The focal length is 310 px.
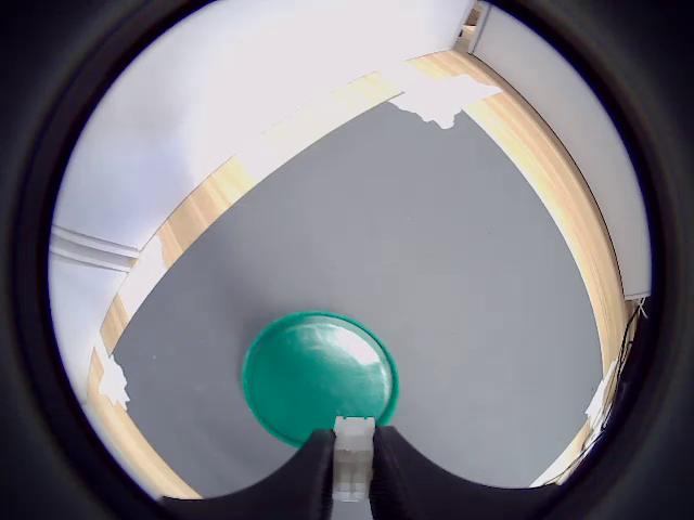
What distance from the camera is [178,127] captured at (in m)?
0.11

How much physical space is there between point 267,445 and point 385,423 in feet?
0.25

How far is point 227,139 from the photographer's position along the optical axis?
15.6 centimetres

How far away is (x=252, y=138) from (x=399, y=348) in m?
0.16

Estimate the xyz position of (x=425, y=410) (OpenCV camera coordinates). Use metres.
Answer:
(0.044, 0.084, 0.158)

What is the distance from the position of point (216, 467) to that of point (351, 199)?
8.55 inches

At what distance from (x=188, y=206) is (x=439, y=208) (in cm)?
16.1

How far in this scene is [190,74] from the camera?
8.1 centimetres

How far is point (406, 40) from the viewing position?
0.16 m

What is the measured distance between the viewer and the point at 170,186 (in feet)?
0.49

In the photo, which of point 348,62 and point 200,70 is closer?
point 200,70

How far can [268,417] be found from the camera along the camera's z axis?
152mm

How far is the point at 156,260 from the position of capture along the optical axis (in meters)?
0.17

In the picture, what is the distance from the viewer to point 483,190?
0.579 feet

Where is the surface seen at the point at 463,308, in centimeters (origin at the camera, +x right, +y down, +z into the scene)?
(6.5, 2.3, 16.6)

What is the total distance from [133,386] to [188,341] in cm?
9.2

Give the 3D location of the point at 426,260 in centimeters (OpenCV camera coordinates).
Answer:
(4.3, -0.5, 17.0)

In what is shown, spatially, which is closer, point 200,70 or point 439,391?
point 200,70

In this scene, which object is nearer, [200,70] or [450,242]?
[200,70]

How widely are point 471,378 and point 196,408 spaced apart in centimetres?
17.8

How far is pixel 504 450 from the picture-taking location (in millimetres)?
151
